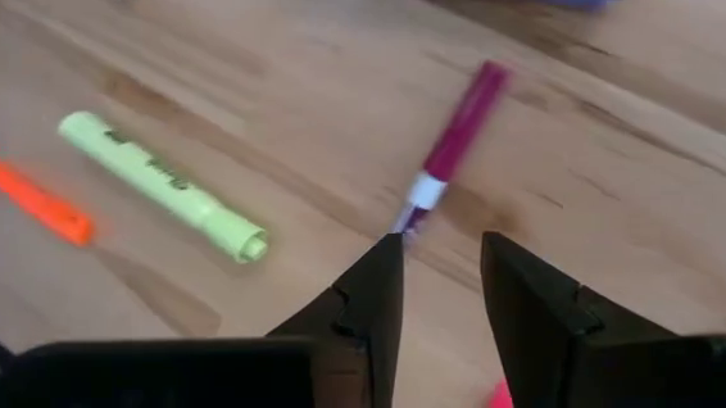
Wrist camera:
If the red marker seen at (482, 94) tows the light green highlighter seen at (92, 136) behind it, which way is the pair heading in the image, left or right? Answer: Right
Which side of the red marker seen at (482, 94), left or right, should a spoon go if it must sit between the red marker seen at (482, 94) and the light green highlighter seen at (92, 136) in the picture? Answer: Left
